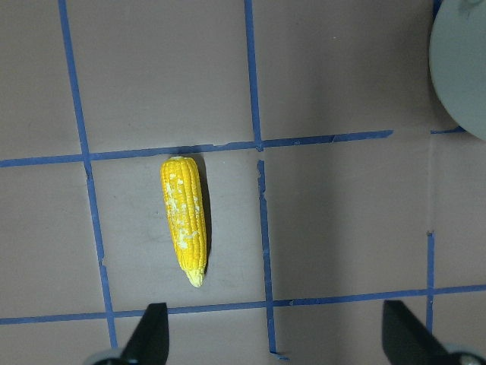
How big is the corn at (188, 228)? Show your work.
Physical size ≈ 18.0 cm
Opposite edges: (176, 157), (198, 287)
Size in the image = √((198 − 176)² + (287 − 157)²) = 132 px
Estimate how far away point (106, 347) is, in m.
0.53
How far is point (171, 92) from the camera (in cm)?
46.2
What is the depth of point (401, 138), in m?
0.48
